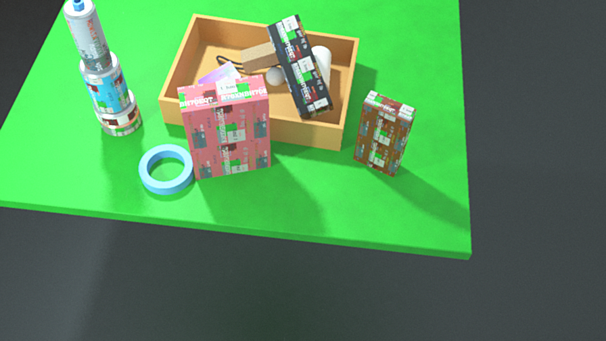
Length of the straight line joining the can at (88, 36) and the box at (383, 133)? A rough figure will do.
554 mm.
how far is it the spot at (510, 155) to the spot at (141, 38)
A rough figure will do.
1603 mm.
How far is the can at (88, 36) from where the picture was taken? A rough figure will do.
1025 mm.
